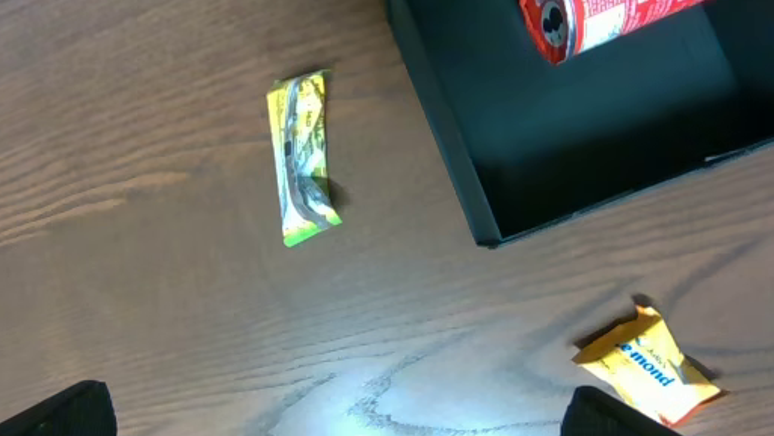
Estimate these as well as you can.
Query: If the camera pans right, will the box @ (563, 136) drift toward the middle of the frame?
Result: Yes.
Query: Filling the blank in 'the green packet @ (294, 97) is to the ___ of the yellow snack packet @ (634, 356)', which word makes it false, left or right?
Result: Right.
